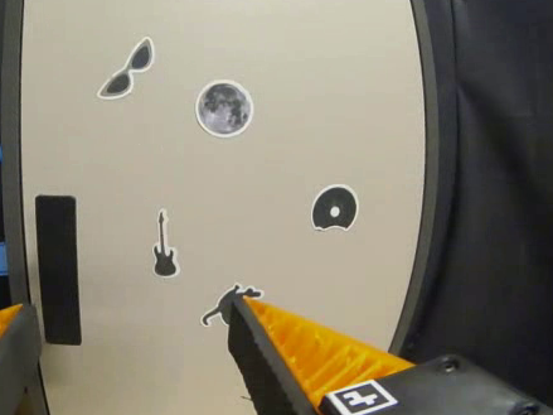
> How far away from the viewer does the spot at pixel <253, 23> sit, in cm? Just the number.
28.9
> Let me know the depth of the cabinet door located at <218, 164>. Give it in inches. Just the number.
11.9
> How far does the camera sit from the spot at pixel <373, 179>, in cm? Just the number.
34.1
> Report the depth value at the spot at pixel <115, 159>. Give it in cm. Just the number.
27.7
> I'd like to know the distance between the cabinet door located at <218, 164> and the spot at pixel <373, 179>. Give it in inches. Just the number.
5.2
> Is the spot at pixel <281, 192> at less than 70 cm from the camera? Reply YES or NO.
YES
